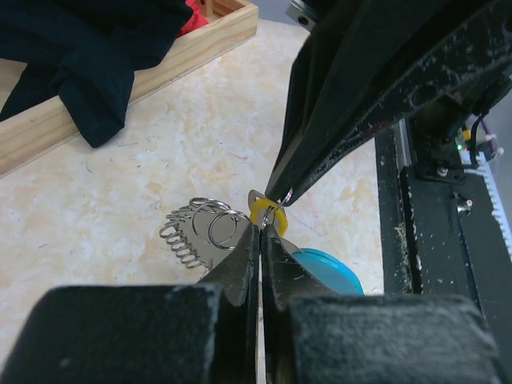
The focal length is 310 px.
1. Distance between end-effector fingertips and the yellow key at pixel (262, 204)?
1.4cm.
